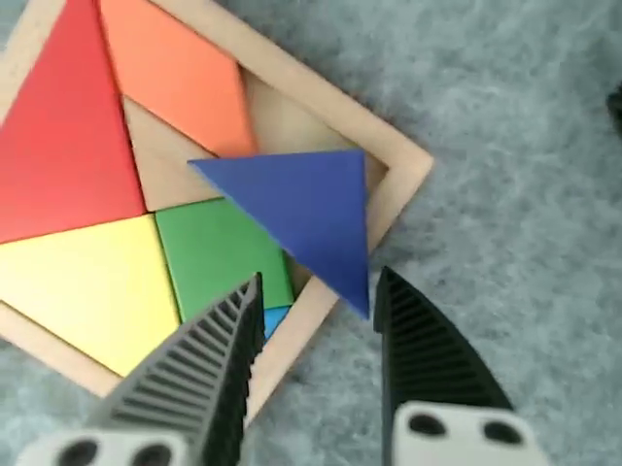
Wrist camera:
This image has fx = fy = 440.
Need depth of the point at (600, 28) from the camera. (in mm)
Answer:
129 mm
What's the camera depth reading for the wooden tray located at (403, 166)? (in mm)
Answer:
129 mm
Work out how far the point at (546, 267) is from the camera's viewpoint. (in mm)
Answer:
139 mm
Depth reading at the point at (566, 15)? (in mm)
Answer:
129 mm
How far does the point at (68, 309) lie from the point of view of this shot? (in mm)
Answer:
140 mm
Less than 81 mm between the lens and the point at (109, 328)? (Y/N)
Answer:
N
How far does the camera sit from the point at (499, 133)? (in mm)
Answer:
134 mm
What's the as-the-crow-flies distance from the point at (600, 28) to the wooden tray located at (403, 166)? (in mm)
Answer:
71 mm
